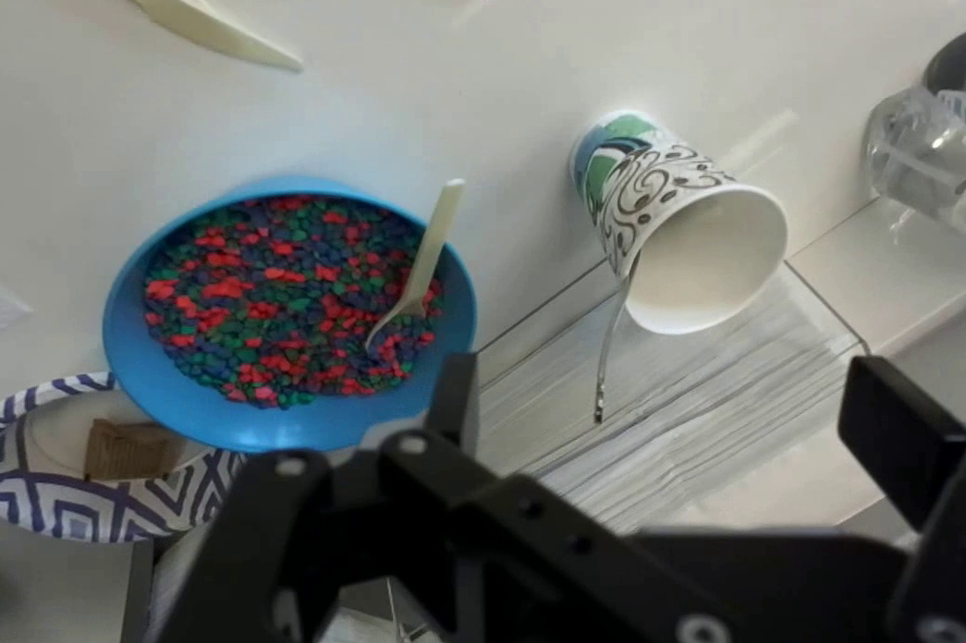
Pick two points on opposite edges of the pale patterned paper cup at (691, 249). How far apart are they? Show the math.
True size ≈ 11.9 cm
Edges: (572, 175), (758, 292)
Apparent size = √((758 - 572)² + (292 - 175)²) = 220 px
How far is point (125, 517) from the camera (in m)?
0.439
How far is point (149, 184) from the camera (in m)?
0.331
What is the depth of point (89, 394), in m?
0.395
